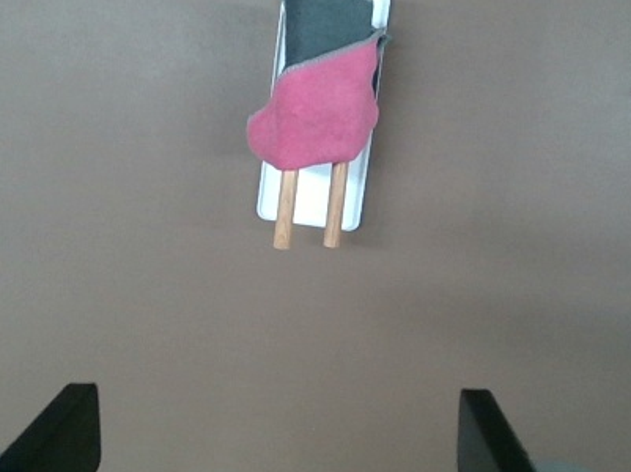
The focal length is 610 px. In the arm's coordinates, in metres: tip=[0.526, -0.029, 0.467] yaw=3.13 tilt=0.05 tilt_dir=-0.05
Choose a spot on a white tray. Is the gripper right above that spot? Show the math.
White tray: pixel (317, 210)
Spot straight below the gripper: (328, 225)
Gap right in the image ≈ -0.011 m
Gap up in the image ≈ 0.009 m
Image right, in the arm's axes = (cos(yaw), sin(yaw)) = (cos(3.13), sin(3.13)) = (-1.000, 0.012)
Image up, in the arm's axes = (-sin(yaw), cos(yaw)) = (-0.012, -1.000)
Move = gap right · image right + gap up · image up = -0.011 · (-1.000, 0.012) + 0.009 · (-0.012, -1.000) = (0.011, -0.009) m
New position = tip + move = (0.526, -0.029) + (0.011, -0.009) = (0.537, -0.038) m
Distance to move = √(0.011² + (-0.009)²) = 0.014 m
Lined up (within 0.02 m)? 0.014 < 0.02, so yes
